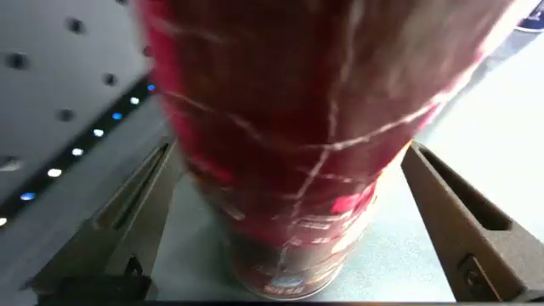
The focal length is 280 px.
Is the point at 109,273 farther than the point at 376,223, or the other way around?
the point at 376,223

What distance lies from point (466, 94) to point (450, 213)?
0.191 m

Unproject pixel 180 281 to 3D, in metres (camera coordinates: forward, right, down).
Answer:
(0.150, -0.049, 0.065)

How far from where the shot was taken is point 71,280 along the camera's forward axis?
0.065m

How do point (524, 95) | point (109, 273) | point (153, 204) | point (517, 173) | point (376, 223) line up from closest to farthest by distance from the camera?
1. point (109, 273)
2. point (153, 204)
3. point (376, 223)
4. point (517, 173)
5. point (524, 95)

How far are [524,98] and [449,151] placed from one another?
103mm

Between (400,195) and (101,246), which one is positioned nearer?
(101,246)

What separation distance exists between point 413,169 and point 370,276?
0.207ft

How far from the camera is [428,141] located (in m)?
0.199

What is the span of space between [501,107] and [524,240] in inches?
7.87

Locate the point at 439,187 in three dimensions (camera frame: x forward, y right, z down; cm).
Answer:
(9.4, 5.6, 0.9)

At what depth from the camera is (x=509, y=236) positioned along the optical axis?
0.075m

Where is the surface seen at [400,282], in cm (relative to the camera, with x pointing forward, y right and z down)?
(14.1, 6.4, 6.1)

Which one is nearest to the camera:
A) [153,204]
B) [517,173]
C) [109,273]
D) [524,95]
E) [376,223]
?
[109,273]

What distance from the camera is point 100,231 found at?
0.247ft

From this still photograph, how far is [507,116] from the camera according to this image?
8.59 inches

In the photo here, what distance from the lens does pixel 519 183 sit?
18.1 centimetres

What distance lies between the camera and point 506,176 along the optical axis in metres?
0.184

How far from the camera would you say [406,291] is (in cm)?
13.8

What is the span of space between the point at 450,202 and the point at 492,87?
214 mm

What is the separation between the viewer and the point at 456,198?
0.287 ft

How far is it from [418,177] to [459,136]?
127 millimetres

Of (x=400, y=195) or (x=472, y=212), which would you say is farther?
(x=400, y=195)
